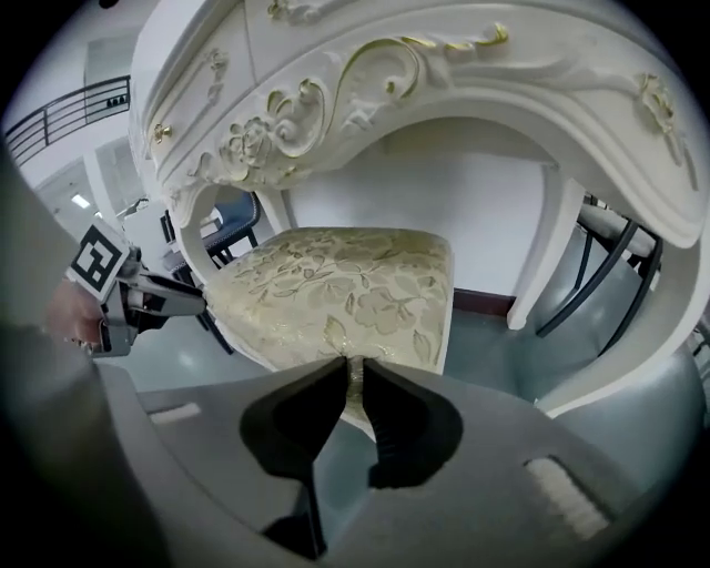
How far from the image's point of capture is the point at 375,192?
19.10 inches

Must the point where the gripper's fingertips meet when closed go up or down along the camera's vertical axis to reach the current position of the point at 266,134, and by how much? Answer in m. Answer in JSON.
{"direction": "up", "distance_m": 0.159}

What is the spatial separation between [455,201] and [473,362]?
0.49 m

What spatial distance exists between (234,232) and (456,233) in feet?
2.47

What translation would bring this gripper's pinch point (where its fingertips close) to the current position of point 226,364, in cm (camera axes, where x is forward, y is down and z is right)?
(43.0, 29.2, -51.4)

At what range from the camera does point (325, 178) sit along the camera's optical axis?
0.51m

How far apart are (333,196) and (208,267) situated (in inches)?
18.12

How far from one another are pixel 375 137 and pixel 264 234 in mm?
761

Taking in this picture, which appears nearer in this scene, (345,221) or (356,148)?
(356,148)

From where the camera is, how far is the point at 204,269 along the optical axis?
38.8 cm

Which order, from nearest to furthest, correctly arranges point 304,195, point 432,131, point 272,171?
point 272,171 < point 432,131 < point 304,195

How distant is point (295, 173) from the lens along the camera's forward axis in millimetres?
115

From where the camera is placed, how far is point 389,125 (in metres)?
0.08

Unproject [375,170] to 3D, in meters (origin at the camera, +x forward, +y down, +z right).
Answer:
(0.439, -0.317, 0.056)

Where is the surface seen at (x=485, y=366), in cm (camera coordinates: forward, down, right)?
(41.3, 27.3, 40.2)

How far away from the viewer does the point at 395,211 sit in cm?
49.7

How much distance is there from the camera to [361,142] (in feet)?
0.30

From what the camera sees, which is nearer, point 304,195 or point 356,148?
point 356,148

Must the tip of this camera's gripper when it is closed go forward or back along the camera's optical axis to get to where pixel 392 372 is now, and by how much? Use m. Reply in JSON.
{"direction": "back", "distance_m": 0.019}

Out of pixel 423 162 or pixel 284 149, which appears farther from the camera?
pixel 423 162

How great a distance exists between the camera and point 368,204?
0.52 meters

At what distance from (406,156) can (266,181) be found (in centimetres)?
41.2

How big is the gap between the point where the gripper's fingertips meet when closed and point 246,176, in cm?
17.6

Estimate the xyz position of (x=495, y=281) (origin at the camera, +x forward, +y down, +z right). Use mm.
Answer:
(485, 8, 481)

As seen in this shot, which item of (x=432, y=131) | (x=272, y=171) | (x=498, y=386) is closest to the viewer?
(x=272, y=171)

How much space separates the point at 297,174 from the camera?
0.382 ft

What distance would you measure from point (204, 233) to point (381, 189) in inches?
26.64
